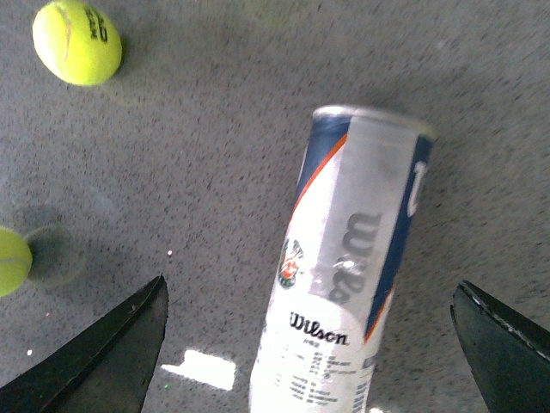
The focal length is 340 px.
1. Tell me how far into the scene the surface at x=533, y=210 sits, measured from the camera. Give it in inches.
8.6in.
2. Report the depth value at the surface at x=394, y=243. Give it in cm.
18.4cm.
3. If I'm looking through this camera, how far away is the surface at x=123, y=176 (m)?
0.323m.
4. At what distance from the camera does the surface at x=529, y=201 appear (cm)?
21.8cm.
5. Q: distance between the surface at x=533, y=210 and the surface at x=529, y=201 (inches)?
0.2in.
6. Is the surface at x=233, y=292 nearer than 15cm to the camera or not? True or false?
False.
